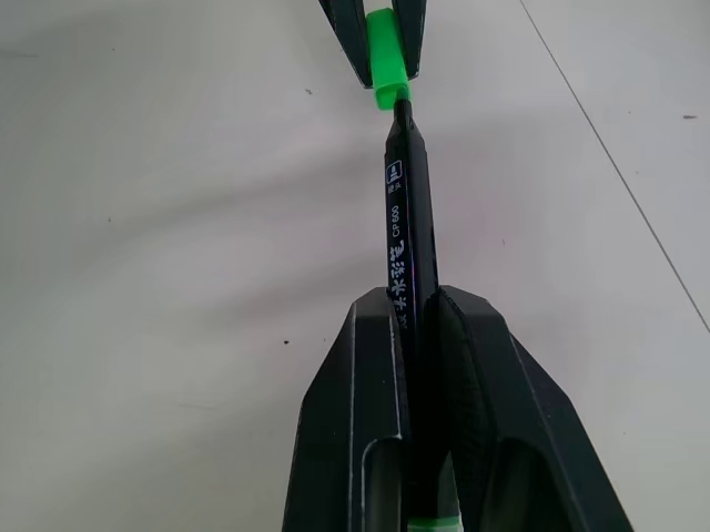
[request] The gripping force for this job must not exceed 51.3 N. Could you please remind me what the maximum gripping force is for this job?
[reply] The maximum gripping force is 51.3 N.
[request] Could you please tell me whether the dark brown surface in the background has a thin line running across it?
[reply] There is a thin dark line across it, but the surface is pale and whitish rather than dark brown.
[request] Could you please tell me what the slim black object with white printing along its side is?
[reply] It is a black marker pen.
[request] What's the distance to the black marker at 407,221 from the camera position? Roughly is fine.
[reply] 10 centimetres
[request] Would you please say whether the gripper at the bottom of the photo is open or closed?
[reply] Closed on an object
